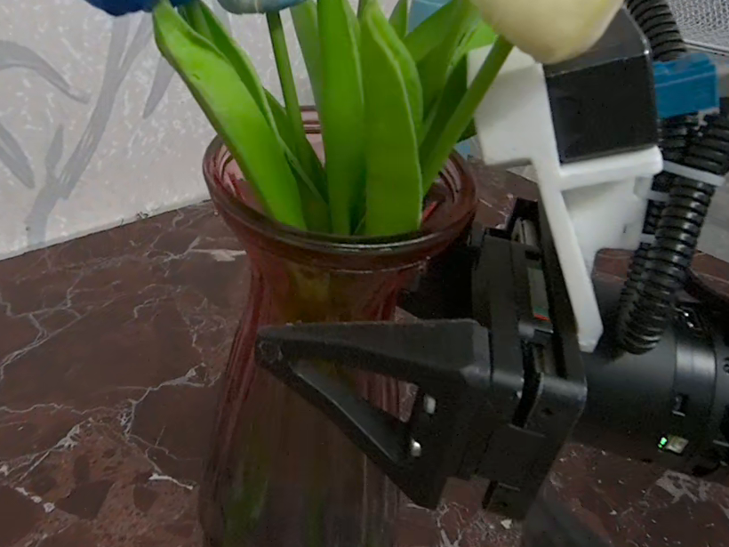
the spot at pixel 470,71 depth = 18 cm.
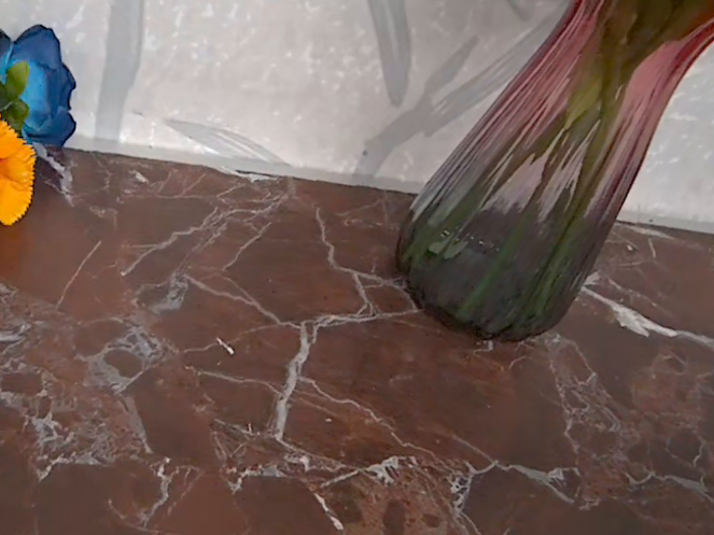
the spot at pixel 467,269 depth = 45 cm.
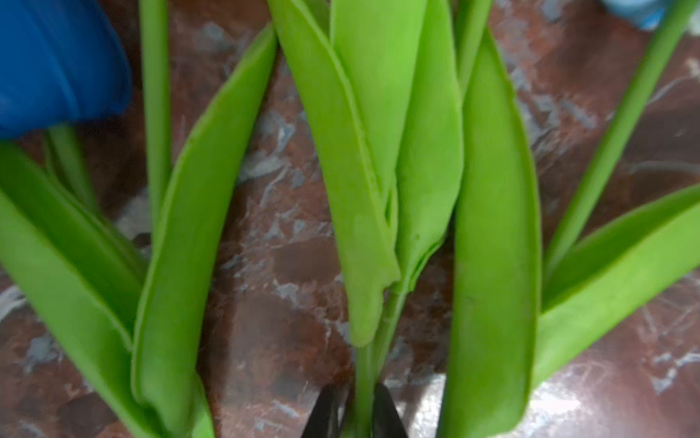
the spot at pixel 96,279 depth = 7 cm.
